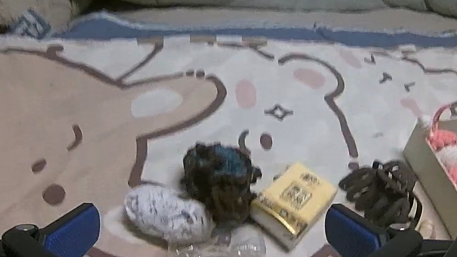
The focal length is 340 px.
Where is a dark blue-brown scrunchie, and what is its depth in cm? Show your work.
Location: (220, 175)
Edges: (209, 214), (227, 146)
Span in the image = sqrt((227 - 209)**2 + (214 - 146)**2) = 70 px
Actual span ~ 6.0 cm
Distance from the camera = focal length * actual span / span in the image = 340 * 6.0 / 70 = 29.1 cm
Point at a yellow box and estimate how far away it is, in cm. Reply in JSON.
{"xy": [293, 197], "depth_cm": 30.2}
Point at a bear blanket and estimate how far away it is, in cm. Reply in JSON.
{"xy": [121, 113], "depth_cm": 41.0}
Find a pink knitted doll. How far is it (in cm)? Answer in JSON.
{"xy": [456, 164], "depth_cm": 32.1}
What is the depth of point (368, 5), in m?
0.704
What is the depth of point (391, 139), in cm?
40.1
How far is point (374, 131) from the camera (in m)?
0.409
